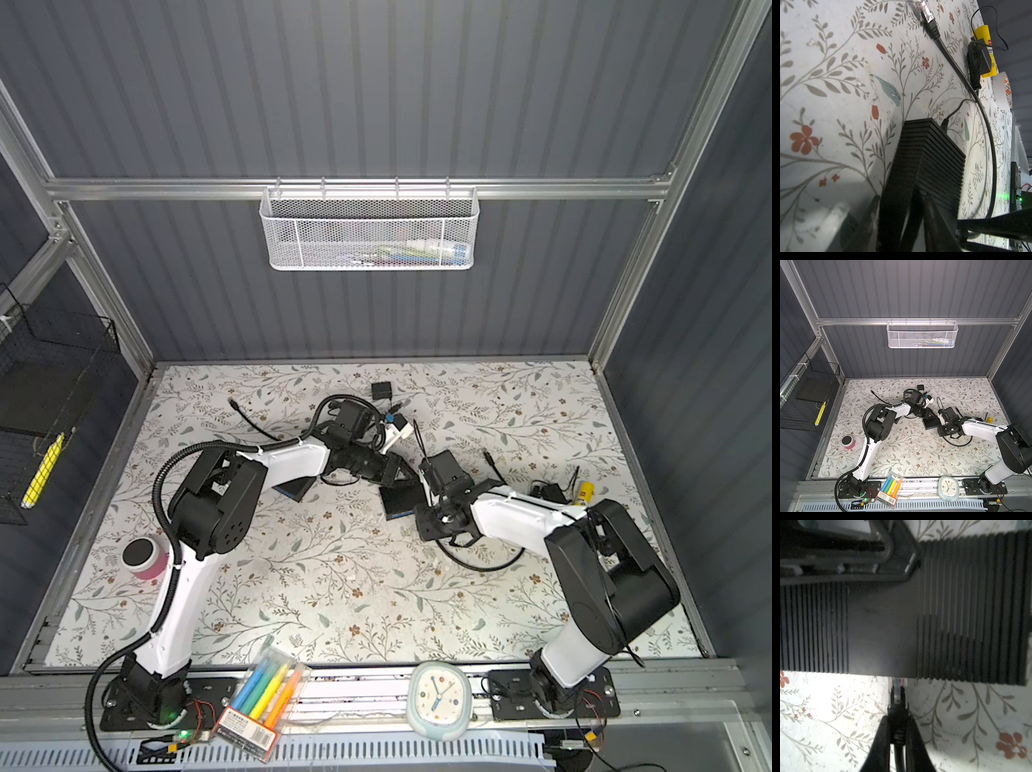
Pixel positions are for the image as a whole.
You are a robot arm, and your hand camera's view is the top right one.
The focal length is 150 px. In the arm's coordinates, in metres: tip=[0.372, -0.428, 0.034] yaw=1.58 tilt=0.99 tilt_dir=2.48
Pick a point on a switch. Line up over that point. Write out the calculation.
Switch: at (930, 151)
Spot straight below the gripper: (900, 205)
Error right in the picture ≈ 0.025 m
Error up in the picture ≈ 0.031 m
Picture right, in the arm's axes = (cos(yaw), sin(yaw)) = (cos(1.58), sin(1.58)) = (-0.009, 1.000)
Picture up, in the arm's axes = (-sin(yaw), cos(yaw)) = (-1.000, -0.009)
Move = error right × picture right + error up × picture up = 0.025 × (-0.009, 1.000) + 0.031 × (-1.000, -0.009) = (-0.031, 0.025) m
New position = tip + move = (0.372, -0.428) + (-0.031, 0.025) = (0.341, -0.403) m
Length of the move = √((-0.031)² + 0.025²) = 0.040 m
Lined up before the move (within 0.02 m)? 0.040 ≥ 0.02, so no
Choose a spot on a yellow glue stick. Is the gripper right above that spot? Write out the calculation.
Yellow glue stick: at (982, 32)
Spot straight below the gripper: (900, 205)
Error right in the picture ≈ 0.211 m
Error up in the picture ≈ 0.245 m
Picture right, in the arm's axes = (cos(yaw), sin(yaw)) = (cos(1.58), sin(1.58)) = (-0.009, 1.000)
Picture up, in the arm's axes = (-sin(yaw), cos(yaw)) = (-1.000, -0.009)
Move = error right × picture right + error up × picture up = 0.211 × (-0.009, 1.000) + 0.245 × (-1.000, -0.009) = (-0.247, 0.209) m
New position = tip + move = (0.372, -0.428) + (-0.247, 0.209) = (0.125, -0.219) m
Length of the move = √((-0.247)² + 0.209²) = 0.324 m
Lined up (within 0.02 m)? 0.324 ≥ 0.02, so no
